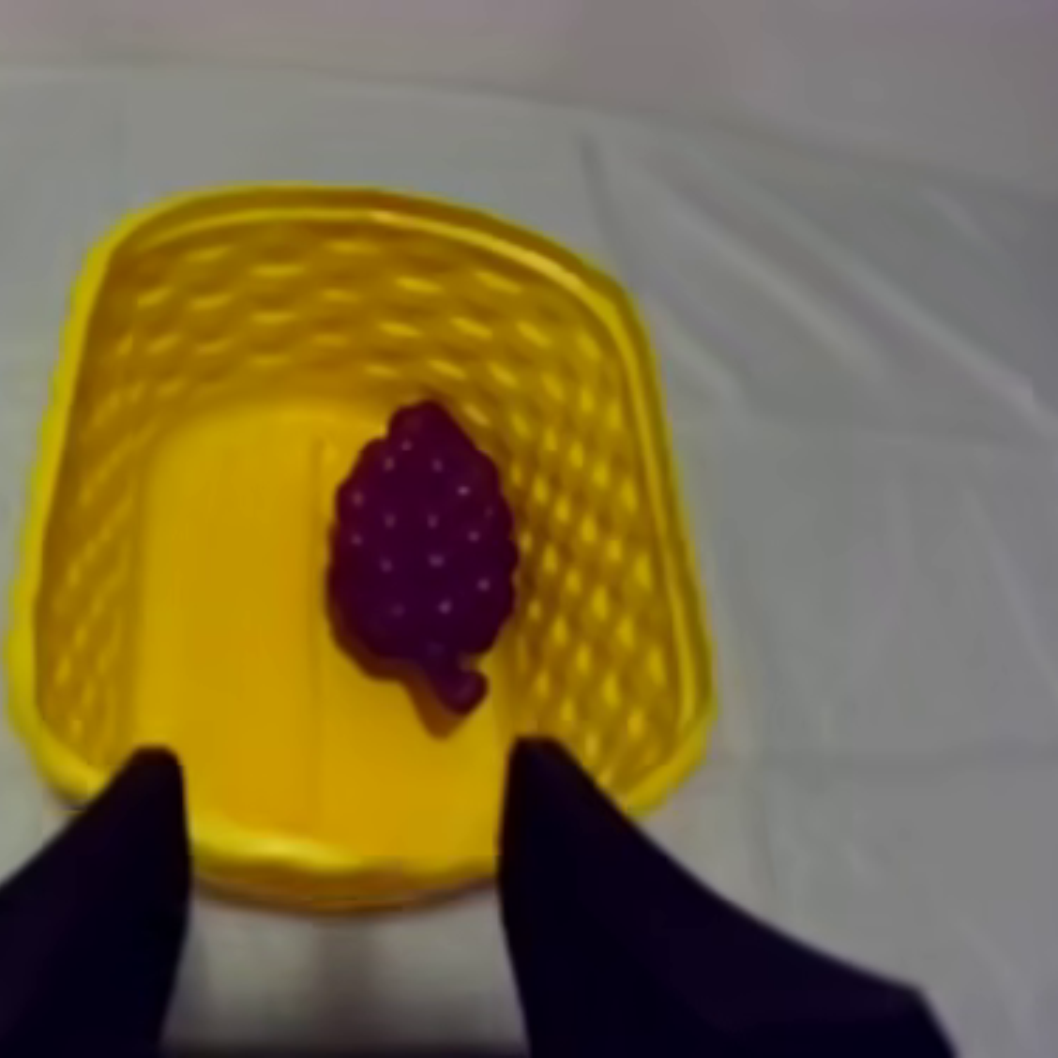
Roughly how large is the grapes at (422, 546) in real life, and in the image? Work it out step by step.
Real size ~ 10.7 cm
Edge pixels: (412, 703), (433, 400)
Size in pixels = sqrt((433 - 412)**2 + (703 - 400)**2) = 304 px
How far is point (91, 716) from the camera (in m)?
0.297
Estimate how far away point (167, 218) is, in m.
0.323
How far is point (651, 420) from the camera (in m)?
0.327
